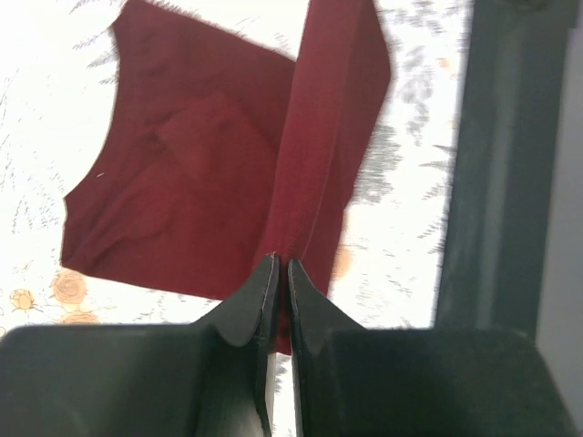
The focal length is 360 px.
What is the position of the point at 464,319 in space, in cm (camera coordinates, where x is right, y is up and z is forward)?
(18.8, -10.2, 37.0)

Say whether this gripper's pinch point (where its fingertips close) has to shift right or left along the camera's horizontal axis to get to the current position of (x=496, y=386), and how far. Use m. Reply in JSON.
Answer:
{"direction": "right", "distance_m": 0.019}

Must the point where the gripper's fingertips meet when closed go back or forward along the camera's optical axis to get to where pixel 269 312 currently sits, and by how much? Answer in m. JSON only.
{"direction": "back", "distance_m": 0.050}

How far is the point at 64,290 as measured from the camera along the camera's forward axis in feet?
1.01

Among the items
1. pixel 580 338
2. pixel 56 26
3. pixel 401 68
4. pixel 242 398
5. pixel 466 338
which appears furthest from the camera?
pixel 580 338

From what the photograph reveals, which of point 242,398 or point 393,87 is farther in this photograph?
point 393,87

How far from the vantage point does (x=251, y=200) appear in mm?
328

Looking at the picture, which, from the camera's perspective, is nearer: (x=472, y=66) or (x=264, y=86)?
(x=264, y=86)

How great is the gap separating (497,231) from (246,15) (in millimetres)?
334

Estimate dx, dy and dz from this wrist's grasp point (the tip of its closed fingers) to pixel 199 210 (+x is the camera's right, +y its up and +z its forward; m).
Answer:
(-0.075, 0.028, 0.176)

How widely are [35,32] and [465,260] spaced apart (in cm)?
45.6

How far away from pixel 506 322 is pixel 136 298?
0.38 m

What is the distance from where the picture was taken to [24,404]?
0.03 meters

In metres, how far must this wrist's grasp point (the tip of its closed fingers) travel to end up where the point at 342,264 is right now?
0.21

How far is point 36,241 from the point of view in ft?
1.00

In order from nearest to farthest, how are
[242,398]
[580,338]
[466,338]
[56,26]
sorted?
[466,338] → [242,398] → [56,26] → [580,338]

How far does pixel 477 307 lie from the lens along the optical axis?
372 mm

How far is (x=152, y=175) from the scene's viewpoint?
32.0 cm

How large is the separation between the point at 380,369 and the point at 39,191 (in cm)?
35.3

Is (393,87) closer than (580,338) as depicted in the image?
Yes

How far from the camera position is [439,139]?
363mm

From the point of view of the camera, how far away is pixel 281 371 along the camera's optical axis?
340mm

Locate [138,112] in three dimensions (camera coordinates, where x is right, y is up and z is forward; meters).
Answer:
(-0.130, 0.098, 0.317)

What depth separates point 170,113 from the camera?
0.32m

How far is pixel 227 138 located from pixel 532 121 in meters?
0.33

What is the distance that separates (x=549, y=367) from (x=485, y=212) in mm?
390

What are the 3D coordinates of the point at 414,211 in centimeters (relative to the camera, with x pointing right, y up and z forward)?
(13.1, 1.0, 36.0)
